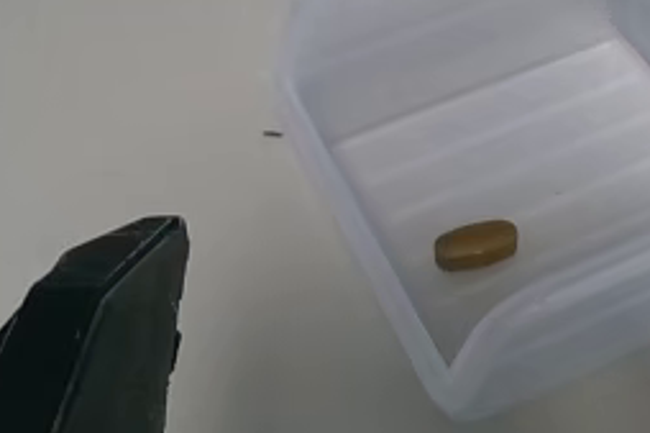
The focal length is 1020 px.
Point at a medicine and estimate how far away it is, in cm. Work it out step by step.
Position in the image: (474, 247)
Opposite edges: (433, 254), (519, 237)
Size in pixels = sqrt((519 - 433)**2 + (254 - 237)**2) = 88 px
Physical size ~ 1.8 cm
Distance = focal length * physical size / size in pixels = 1020 * 1.8 / 88 = 20.9 cm
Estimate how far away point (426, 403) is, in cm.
20.0
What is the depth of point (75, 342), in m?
0.089
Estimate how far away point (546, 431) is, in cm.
19.4
